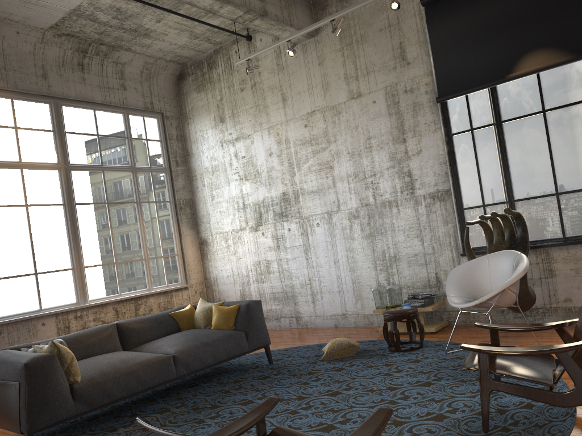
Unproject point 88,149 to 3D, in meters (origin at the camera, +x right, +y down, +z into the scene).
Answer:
(-3.41, -1.44, 8.50)

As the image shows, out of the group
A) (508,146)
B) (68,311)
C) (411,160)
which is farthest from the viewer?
(68,311)

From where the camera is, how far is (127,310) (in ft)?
28.2

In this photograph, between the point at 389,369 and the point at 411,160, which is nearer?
the point at 389,369

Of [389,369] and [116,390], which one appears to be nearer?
[116,390]

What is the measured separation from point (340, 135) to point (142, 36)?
12.3ft

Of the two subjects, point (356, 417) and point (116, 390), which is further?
point (116, 390)

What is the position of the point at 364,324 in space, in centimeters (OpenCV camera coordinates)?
(114, 141, 789)

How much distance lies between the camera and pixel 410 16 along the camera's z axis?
23.2ft

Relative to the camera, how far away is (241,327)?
600 cm

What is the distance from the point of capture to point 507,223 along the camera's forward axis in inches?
238

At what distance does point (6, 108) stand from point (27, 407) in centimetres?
525

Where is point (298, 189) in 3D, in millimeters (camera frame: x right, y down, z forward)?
(129, -745, 8458)

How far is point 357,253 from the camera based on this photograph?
7865mm

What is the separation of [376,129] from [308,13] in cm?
220

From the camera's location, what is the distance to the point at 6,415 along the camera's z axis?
415 centimetres

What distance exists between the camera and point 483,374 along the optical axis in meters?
3.37

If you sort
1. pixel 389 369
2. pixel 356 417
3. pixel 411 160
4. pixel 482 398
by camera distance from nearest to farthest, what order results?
pixel 482 398 < pixel 356 417 < pixel 389 369 < pixel 411 160

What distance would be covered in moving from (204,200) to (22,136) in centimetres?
336

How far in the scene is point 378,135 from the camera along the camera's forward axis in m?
7.50

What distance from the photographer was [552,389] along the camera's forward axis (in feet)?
10.7

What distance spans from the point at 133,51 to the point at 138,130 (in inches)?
54.5

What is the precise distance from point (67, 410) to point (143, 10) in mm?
5923
